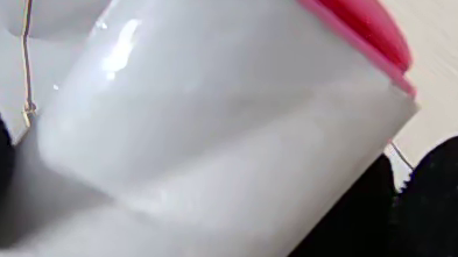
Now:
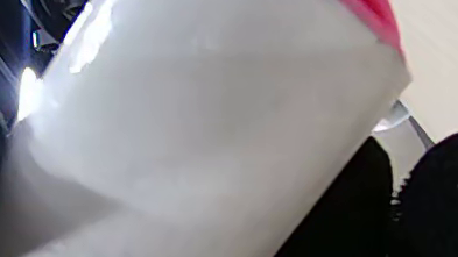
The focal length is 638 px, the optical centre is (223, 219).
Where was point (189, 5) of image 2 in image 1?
moved
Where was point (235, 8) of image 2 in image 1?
moved
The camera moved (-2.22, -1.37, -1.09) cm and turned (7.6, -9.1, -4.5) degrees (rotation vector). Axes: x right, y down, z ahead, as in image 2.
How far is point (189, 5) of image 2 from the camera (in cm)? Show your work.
In image 1: it moved, so can't triangulate
Depth ≈ 8.2 cm
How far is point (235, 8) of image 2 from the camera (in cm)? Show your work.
In image 1: it moved, so can't triangulate
Depth ≈ 8.2 cm
